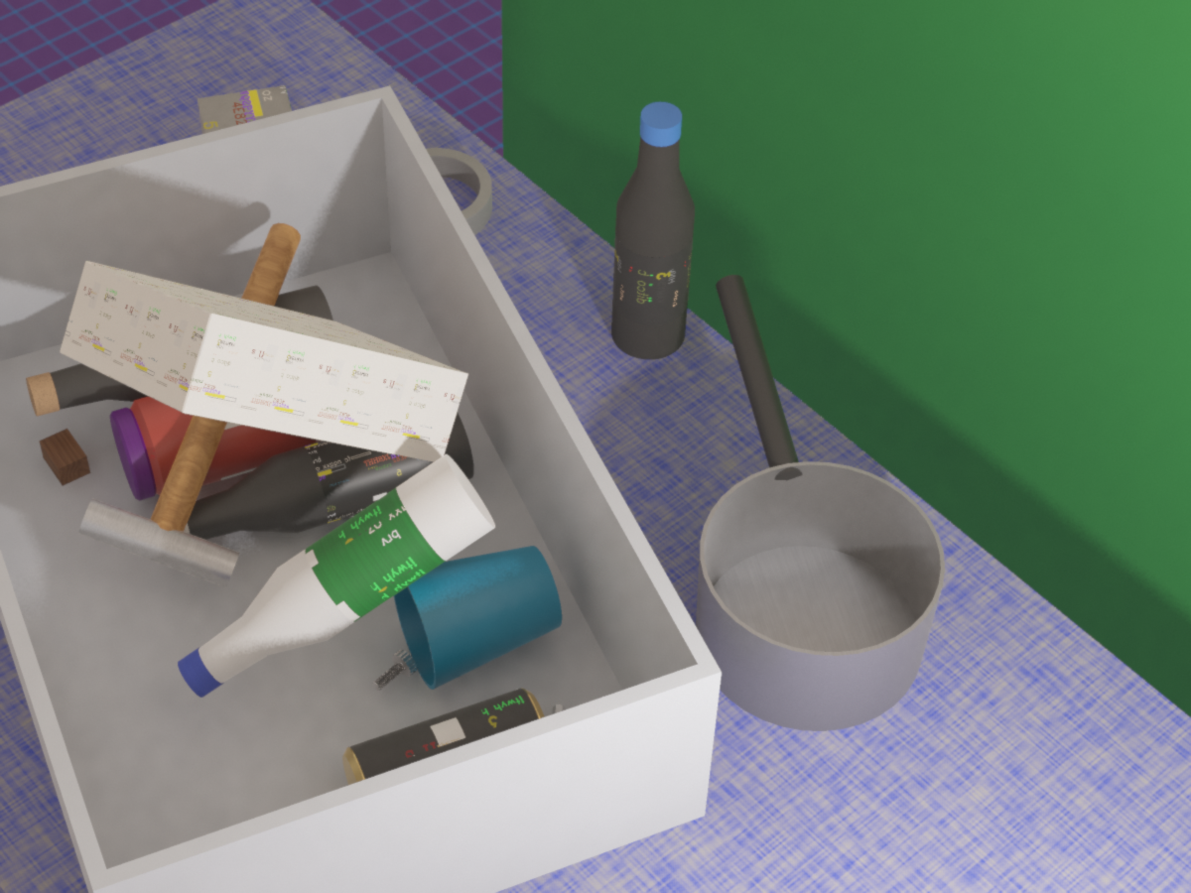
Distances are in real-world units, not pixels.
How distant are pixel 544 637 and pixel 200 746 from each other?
25.5 centimetres

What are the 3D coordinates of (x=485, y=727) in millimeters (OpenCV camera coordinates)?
(-73, 188, 1516)

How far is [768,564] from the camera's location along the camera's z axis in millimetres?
1676

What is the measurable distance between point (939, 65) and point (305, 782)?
81.6 centimetres

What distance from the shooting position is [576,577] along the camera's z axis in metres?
1.630

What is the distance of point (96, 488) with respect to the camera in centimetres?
170.9

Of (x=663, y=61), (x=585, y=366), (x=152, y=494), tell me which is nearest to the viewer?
(x=152, y=494)

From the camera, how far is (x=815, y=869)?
151.4 centimetres

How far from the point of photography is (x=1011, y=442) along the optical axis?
2.088 m

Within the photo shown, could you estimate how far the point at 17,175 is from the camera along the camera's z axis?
6.350ft

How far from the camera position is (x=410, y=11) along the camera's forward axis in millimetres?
3481

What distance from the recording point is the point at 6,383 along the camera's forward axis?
1776 mm

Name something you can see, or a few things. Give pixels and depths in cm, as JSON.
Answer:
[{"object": "bottle", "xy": [314, 487], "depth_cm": 164.7}]

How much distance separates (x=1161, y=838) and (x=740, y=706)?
0.300 metres

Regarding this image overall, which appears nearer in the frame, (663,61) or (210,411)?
(210,411)

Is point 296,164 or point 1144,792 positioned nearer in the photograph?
point 1144,792

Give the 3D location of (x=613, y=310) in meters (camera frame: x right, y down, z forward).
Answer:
(0.015, -0.109, 1.801)

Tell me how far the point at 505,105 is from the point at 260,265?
0.823m
